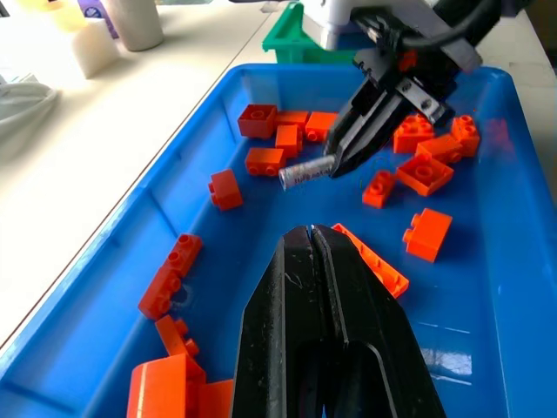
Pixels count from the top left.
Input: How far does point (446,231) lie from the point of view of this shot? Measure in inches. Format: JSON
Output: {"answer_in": 8.2}
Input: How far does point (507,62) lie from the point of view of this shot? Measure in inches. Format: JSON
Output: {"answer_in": 15.3}
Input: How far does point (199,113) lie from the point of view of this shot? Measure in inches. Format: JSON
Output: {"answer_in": 10.7}
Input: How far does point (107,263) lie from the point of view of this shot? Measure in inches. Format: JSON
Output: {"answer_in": 7.6}
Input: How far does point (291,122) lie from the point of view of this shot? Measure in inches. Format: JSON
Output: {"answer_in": 12.4}
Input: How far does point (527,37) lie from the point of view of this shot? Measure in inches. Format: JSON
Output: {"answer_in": 16.7}
